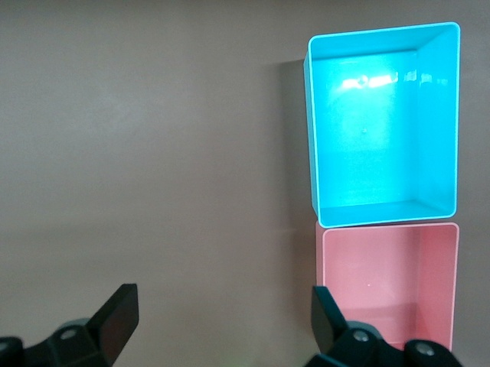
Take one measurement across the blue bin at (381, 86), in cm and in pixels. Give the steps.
Actual size ≈ 32.3 cm
Opposite edges: (380, 30), (392, 221)
Size in pixels = √((392 - 380)² + (221 - 30)²) = 191 px
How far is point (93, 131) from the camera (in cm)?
59.7
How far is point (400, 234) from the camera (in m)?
0.621
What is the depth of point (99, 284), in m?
0.649
